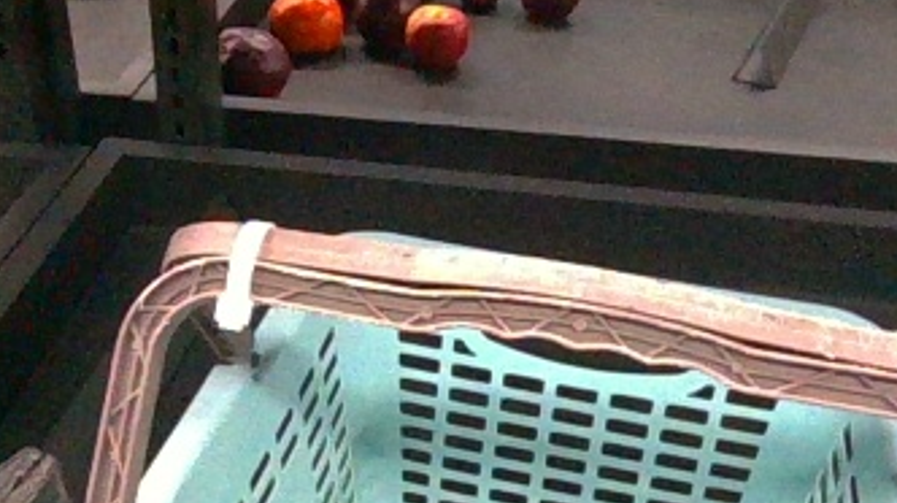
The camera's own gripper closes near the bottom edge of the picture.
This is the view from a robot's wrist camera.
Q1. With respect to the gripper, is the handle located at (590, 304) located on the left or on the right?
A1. right

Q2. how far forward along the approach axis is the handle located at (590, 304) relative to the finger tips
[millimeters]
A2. 178 millimeters

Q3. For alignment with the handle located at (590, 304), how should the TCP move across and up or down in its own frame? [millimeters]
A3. right: 45 millimeters / down: 93 millimeters

